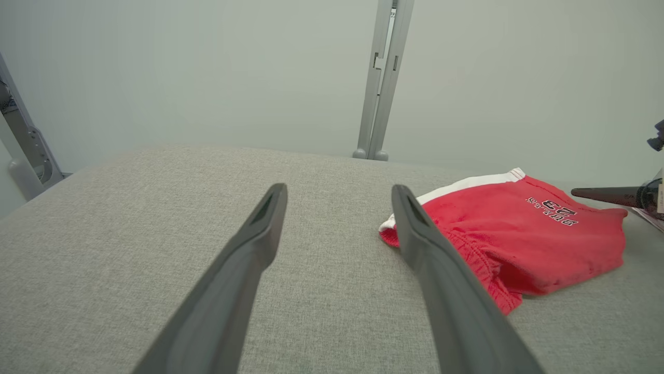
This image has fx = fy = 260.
distance from the garment at (x=518, y=234) to the metal post at (x=388, y=78)? Reply in plain English.
Around 53.4 centimetres.
How far is it from the spot at (x=295, y=15) over to the spot at (x=224, y=70)? Reply in plain English.
23.1 centimetres
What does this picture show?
A gripper's two fingers reach over a grey fabric-like surface with a red and white garment on the right, in front of a pale wall with a metal post.
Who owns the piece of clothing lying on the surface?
Can't tell from the photo.
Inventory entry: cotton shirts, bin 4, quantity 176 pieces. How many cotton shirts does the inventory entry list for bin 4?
The entry lists 176 pieces.
How far does the spot at (x=77, y=236) sit from the spot at (x=231, y=130)? Reply in plain English.
My estimate is 54.3 centimetres.
I'm trying to figure out if the garment at (x=518, y=234) or the metal post at (x=388, y=78) is closer to the camera. Which? Reply in plain English.
I'd say the garment.
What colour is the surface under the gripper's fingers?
The surface is grey.
